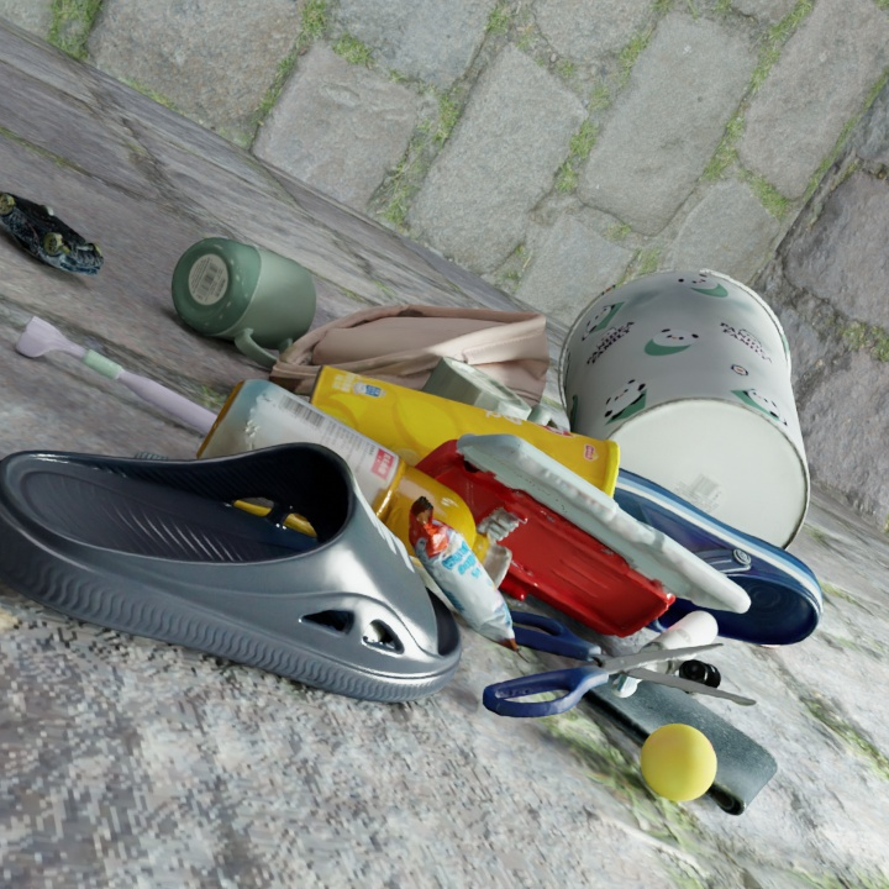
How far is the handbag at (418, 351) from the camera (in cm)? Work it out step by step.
Edges: (278, 356), (549, 369)
True size ≈ 22.8 cm
Size in pixels = √((549 − 278)² + (369 − 356)²) = 271 px
Focal length ≈ 1130 px
Depth = focal length × true size ÷ size in pixels = 1130 × 22.8 ÷ 271 = 95.1 cm
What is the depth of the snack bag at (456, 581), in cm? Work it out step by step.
Edges: (411, 506), (516, 648)
True size ≈ 9.5 cm
Size in pixels = √((516 − 411)² + (648 − 506)²) = 177 px
Depth = focal length × true size ÷ size in pixels = 1130 × 9.5 ÷ 177 = 60.6 cm
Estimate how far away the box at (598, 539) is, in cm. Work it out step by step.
Edges: (470, 434), (729, 611)
True size ≈ 20.1 cm
Size in pixels = √((729 − 470)² + (611 − 434)²) = 314 px
Depth = focal length × true size ÷ size in pixels = 1130 × 20.1 ÷ 314 = 72.3 cm
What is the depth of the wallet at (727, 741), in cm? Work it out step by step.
Edges: (614, 677), (759, 792)
True size ≈ 11.3 cm
Size in pixels = √((759 − 614)² + (792 − 677)²) = 185 px
Depth = focal length × true size ÷ size in pixels = 1130 × 11.3 ÷ 185 = 69.0 cm
